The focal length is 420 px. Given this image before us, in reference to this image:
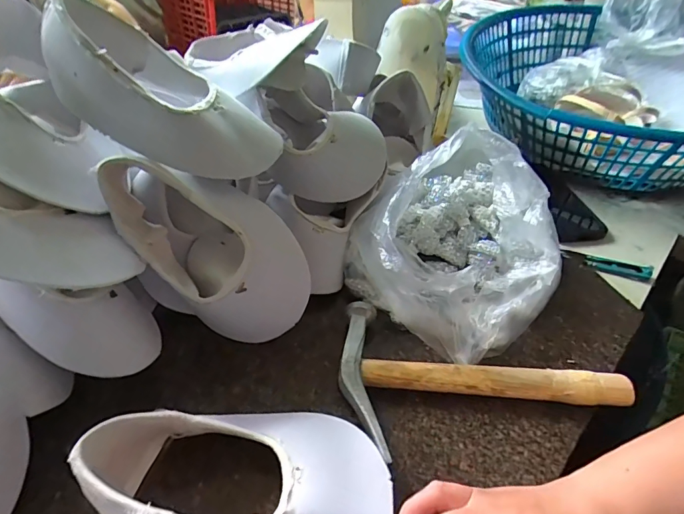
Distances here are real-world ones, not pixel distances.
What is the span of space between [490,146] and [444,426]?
26.2 centimetres

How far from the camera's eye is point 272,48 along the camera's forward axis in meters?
0.385

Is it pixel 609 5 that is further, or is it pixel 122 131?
pixel 609 5

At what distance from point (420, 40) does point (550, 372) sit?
1.528 feet

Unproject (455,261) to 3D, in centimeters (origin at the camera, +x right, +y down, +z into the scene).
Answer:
(12.3, 0.5, 45.7)

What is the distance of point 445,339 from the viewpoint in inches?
14.65

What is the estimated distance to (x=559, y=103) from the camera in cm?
73.7

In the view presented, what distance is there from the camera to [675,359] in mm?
826

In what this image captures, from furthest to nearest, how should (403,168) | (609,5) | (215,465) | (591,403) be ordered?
(609,5) > (403,168) > (591,403) > (215,465)

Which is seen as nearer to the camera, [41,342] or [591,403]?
[41,342]

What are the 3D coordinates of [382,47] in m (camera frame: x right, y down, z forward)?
(0.058, -0.300, 0.607)

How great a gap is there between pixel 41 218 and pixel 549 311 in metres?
0.437

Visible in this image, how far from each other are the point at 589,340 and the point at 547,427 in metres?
0.112

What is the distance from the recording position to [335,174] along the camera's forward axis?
0.425 metres

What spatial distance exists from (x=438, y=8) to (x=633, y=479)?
0.584 meters

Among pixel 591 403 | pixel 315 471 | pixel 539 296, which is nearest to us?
pixel 315 471

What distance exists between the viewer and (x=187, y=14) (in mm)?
1735

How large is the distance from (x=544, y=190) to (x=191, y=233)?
35.3cm

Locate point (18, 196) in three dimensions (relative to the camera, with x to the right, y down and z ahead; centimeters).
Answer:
(-21.3, -4.0, 27.8)

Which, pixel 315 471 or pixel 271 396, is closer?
pixel 315 471

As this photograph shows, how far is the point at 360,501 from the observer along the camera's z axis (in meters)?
0.268

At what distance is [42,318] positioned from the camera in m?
0.291

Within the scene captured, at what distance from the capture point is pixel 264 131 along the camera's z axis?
0.370 meters
